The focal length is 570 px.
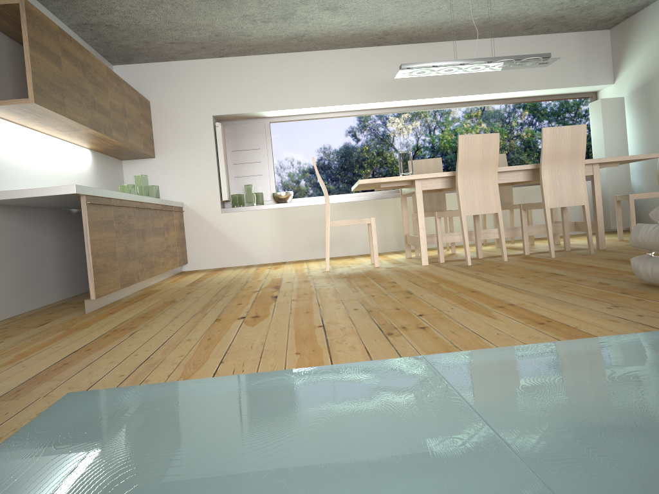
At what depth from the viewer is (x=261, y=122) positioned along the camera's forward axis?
23.2 ft

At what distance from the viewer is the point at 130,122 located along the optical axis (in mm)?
5735

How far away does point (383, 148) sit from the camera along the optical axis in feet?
23.7

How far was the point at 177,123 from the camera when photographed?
21.8 feet

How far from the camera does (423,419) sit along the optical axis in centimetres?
126

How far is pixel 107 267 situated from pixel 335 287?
5.10ft

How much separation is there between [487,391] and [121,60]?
20.2 feet

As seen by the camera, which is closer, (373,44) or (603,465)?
(603,465)

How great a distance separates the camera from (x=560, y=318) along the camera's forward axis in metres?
2.19

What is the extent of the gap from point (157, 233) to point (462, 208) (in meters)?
2.81

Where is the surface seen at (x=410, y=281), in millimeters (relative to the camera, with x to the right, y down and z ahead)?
(539, 341, 3775)

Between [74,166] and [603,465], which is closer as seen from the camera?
[603,465]

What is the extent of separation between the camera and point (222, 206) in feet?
22.6

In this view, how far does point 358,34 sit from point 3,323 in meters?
4.52

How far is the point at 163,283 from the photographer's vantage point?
5.25 meters

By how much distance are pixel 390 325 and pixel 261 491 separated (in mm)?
1421

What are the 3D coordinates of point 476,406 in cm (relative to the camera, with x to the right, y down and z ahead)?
(34, 41, 131)

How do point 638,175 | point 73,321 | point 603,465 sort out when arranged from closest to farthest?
point 603,465 → point 73,321 → point 638,175

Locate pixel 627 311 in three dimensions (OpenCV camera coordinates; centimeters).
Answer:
(116, 32, 222)

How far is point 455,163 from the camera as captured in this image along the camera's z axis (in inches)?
287

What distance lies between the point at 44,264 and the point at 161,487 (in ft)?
12.5

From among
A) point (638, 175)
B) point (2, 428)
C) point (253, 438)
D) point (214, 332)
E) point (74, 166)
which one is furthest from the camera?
point (638, 175)

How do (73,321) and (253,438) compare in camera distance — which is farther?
(73,321)
